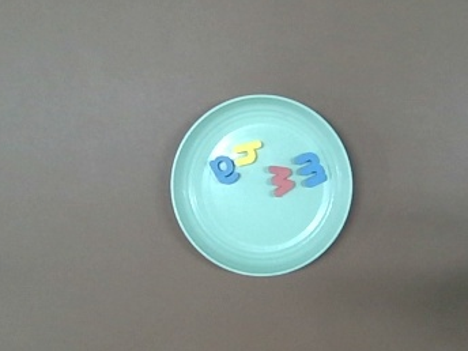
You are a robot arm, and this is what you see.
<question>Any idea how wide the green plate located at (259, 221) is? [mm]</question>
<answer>Probably around 198 mm.</answer>
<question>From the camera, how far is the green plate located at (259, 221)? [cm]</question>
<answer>The depth is 60 cm.</answer>
